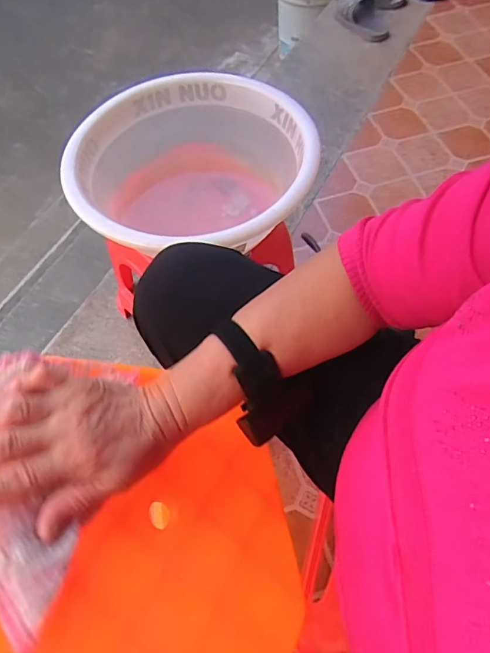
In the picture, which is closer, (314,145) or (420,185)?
(314,145)

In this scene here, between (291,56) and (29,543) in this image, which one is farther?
(291,56)

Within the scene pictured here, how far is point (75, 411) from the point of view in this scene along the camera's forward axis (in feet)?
1.106

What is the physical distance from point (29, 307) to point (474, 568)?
1307 mm

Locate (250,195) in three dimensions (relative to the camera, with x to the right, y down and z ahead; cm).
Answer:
(1.0, -23.2, 80.2)

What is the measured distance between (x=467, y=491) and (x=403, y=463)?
41mm

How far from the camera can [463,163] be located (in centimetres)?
125.4

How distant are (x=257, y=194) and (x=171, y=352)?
409 mm

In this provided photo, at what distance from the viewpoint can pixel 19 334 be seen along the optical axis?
4.095 feet

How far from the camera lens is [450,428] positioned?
9.42 inches

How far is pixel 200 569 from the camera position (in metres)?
0.382

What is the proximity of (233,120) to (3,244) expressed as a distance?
1.224 m

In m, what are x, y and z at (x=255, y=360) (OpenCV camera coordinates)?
(0.009, 0.028, 0.381)

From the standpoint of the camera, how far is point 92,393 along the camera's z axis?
1.175 feet

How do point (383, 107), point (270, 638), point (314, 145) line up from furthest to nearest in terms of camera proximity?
point (383, 107) → point (314, 145) → point (270, 638)

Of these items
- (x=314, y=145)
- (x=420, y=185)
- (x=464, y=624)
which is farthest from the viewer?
(x=420, y=185)

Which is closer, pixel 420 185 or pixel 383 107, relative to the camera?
pixel 420 185

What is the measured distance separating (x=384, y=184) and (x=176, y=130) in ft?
2.158

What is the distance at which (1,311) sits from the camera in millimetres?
1290

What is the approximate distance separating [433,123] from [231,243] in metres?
1.076

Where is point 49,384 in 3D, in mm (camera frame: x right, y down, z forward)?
(-152, 45, 351)

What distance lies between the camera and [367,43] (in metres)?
1.588

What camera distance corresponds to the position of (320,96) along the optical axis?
1.424 metres
